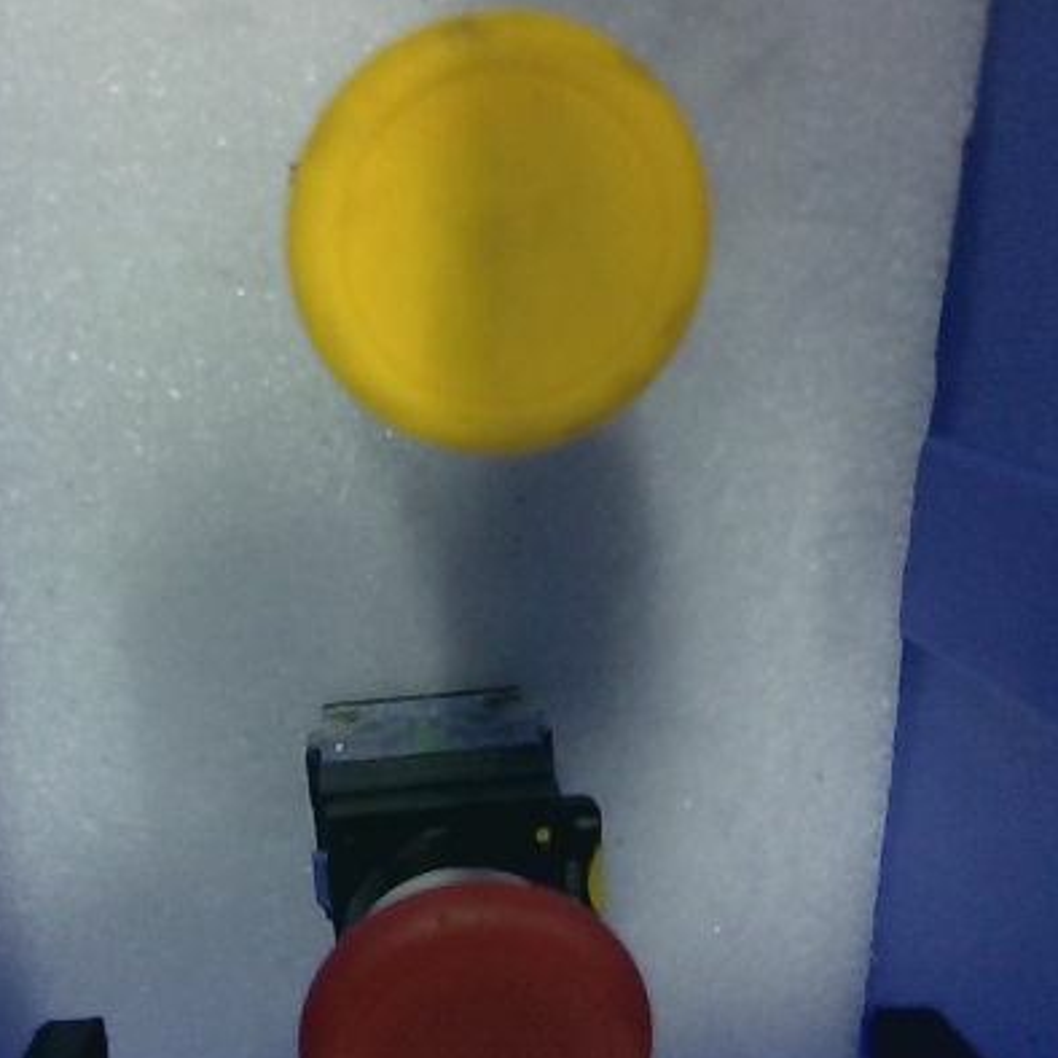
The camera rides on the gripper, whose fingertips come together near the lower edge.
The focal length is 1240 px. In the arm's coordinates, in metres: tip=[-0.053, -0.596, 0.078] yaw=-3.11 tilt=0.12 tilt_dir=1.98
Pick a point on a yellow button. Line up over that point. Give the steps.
Yellow button: at (498, 229)
Spot straight below the gripper: (479, 1047)
Gap right in the image ≈ -0.001 m
Gap up in the image ≈ 0.099 m
Image right, in the arm's axes = (cos(yaw), sin(yaw)) = (cos(-3.11), sin(-3.11)) = (-1.000, -0.032)
Image up, in the arm's axes = (-sin(yaw), cos(yaw)) = (0.032, -1.000)
Move = gap right · image right + gap up · image up = -0.001 · (-1.000, -0.032) + 0.099 · (0.032, -1.000) = (0.004, -0.099) m
Target = tip + move = (-0.053, -0.596) + (0.004, -0.099) = (-0.049, -0.695) m
Length of the move = √(0.004² + (-0.099)²) = 0.099 m
Lined up before moving (within 0.02 m)? 0.099 ≥ 0.02, so no
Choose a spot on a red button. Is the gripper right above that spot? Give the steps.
Red button: at (476, 1035)
Spot straight below the gripper: (479, 1047)
Gap right in the image ≈ -0.003 m
Gap up in the image ≈ 0.018 m
Image right, in the arm's axes = (cos(yaw), sin(yaw)) = (cos(-3.11), sin(-3.11)) = (-1.000, -0.032)
Image up, in the arm's axes = (-sin(yaw), cos(yaw)) = (0.032, -1.000)
Move = gap right · image right + gap up · image up = -0.003 · (-1.000, -0.032) + 0.018 · (0.032, -1.000) = (0.004, -0.018) m
Target = tip + move = (-0.053, -0.596) + (0.004, -0.018) = (-0.049, -0.614) m
Length of the move = √(0.004² + (-0.018)²) = 0.018 m
Lined up (within 0.02 m)? 0.018 < 0.02, so yes
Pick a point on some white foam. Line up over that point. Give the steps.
White foam: at (57, 627)
Spot straight below the gripper: (479, 1047)
Gap right in the image ≈ -0.061 m
Gap up in the image ≈ 0.046 m
Image right, in the arm's axes = (cos(yaw), sin(yaw)) = (cos(-3.11), sin(-3.11)) = (-1.000, -0.032)
Image up, in the arm's axes = (-sin(yaw), cos(yaw)) = (0.032, -1.000)
Move = gap right · image right + gap up · image up = -0.061 · (-1.000, -0.032) + 0.046 · (0.032, -1.000) = (0.062, -0.044) m
Target = tip + move = (-0.053, -0.596) + (0.062, -0.044) = (0.009, -0.640) m
Length of the move = √(0.062² + (-0.044)²) = 0.076 m
Lined up before moving (within 0.02 m)? 0.076 ≥ 0.02, so no
